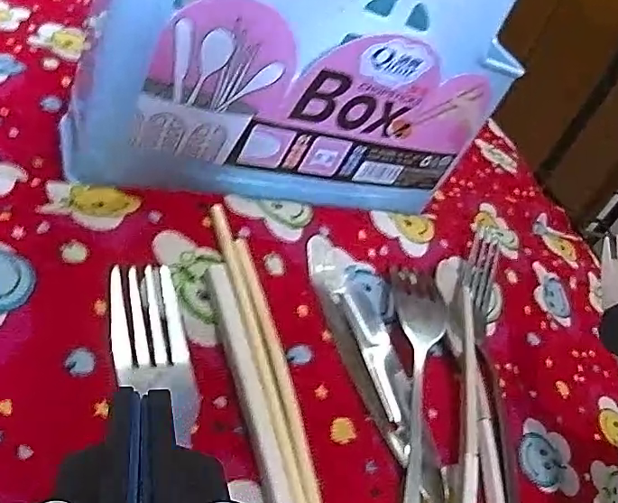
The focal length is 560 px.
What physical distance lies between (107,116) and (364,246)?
0.12 metres

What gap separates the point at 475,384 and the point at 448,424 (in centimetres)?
1.9

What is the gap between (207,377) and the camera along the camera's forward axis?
0.17 meters

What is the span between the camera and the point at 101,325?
6.20 inches

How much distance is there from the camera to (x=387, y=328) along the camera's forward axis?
0.23 metres

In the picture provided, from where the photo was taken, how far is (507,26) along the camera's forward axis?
1089mm

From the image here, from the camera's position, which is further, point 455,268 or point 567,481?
point 455,268

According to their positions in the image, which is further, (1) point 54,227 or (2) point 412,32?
(2) point 412,32

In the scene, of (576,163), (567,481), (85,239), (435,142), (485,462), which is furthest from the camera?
(576,163)

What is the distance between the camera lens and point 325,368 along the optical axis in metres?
0.19

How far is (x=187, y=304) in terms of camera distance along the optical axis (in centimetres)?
17.8

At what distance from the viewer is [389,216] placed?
0.26 meters

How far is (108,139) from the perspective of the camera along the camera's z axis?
0.19 m

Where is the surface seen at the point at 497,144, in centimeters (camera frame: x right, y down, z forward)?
(16.6, -8.9, 45.6)

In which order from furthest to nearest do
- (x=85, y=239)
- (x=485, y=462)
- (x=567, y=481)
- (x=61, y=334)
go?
(x=567, y=481) > (x=485, y=462) > (x=85, y=239) > (x=61, y=334)

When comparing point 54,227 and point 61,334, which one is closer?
point 61,334

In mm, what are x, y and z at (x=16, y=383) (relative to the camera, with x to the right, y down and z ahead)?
(-78, 37, 133)

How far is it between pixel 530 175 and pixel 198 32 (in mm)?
361

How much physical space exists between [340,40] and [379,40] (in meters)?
0.02

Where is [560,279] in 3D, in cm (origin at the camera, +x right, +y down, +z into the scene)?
(16.0, 1.6, 32.4)

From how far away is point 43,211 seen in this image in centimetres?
17.6

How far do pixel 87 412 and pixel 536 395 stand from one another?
0.20 metres

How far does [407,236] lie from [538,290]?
0.322 ft
